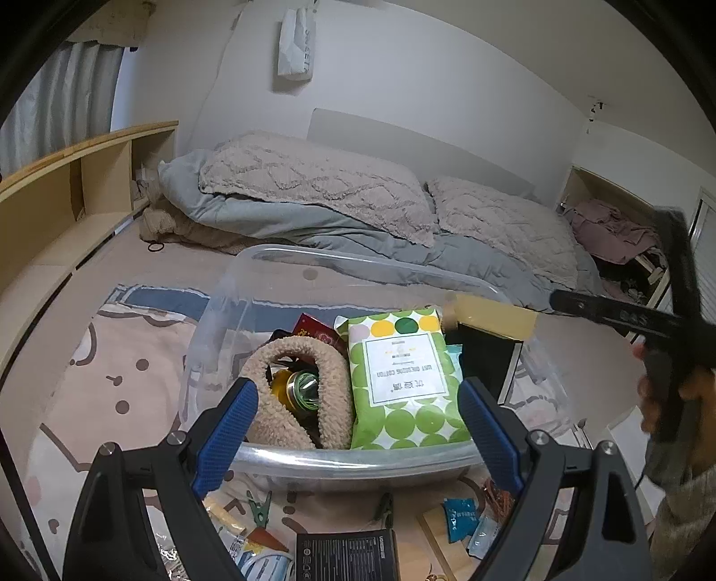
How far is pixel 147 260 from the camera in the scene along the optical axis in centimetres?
50.2

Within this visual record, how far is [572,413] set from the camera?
477 millimetres

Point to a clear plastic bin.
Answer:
(358, 461)

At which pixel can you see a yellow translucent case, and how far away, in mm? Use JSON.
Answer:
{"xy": [497, 315], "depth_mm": 319}

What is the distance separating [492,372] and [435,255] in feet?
1.446

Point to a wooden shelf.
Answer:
(67, 201)

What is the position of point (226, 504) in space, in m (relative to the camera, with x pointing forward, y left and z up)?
(0.224, 0.146, -0.222)

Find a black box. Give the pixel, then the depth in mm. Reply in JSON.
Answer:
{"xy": [488, 362], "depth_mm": 318}

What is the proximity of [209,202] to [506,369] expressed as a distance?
673 millimetres

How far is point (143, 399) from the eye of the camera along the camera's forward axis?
28.2cm

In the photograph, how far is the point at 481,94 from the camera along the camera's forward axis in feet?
2.449

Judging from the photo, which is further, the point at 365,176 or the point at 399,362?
the point at 365,176

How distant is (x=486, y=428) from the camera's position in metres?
0.082

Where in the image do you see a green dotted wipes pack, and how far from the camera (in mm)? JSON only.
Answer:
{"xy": [403, 380], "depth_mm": 233}

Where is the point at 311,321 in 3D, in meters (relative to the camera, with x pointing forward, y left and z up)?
(0.327, 0.054, -0.016)

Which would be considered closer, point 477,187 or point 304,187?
point 304,187

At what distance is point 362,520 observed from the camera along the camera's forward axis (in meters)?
0.251

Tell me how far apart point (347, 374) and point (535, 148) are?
1.299m

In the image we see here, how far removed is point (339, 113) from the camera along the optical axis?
79.4cm

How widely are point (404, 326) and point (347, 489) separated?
0.684 ft

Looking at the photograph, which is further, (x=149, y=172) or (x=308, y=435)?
(x=149, y=172)

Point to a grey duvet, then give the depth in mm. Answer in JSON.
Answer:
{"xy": [358, 224], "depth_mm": 659}

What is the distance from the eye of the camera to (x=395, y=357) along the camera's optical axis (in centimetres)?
25.2
